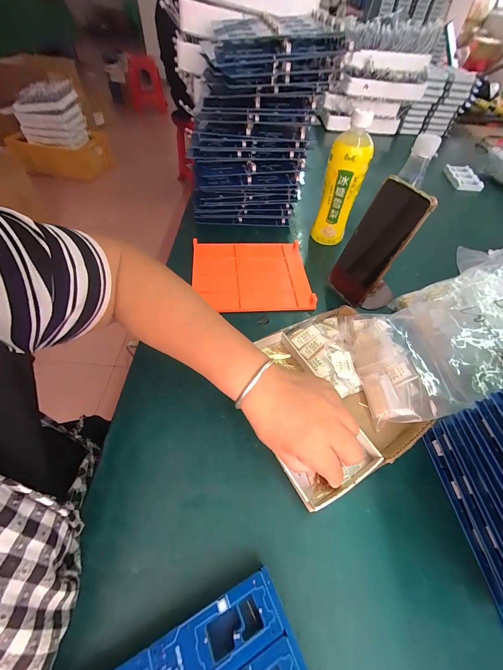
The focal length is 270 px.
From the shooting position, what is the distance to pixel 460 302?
1.174ft

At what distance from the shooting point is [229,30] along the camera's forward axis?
513 millimetres

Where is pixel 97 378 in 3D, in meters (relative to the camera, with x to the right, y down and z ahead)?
(-0.709, 0.198, 1.258)

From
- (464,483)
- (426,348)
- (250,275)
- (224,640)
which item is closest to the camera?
(224,640)

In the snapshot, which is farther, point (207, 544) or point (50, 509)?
point (207, 544)

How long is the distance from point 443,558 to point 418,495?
51 millimetres

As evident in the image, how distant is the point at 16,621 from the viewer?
154 millimetres

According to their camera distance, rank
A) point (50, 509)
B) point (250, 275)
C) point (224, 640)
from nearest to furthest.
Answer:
point (50, 509)
point (224, 640)
point (250, 275)

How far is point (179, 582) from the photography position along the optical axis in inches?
9.35

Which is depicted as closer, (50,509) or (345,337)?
(50,509)

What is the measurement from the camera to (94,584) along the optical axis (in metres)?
0.229

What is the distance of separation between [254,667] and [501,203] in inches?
39.04

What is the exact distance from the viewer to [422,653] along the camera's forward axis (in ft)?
0.713

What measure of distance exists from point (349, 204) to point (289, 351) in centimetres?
29.9

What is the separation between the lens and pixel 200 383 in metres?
0.323

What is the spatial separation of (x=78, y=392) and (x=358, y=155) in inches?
54.04

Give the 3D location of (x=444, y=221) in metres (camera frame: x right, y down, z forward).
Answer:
(0.513, -0.301, 0.715)

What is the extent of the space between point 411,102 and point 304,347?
1013mm

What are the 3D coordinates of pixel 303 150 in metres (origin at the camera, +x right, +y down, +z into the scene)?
(0.091, -0.322, 0.471)

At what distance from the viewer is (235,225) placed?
1.889 feet

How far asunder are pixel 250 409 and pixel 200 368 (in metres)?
0.065

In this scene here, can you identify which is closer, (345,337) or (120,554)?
(120,554)

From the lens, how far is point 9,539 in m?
0.159
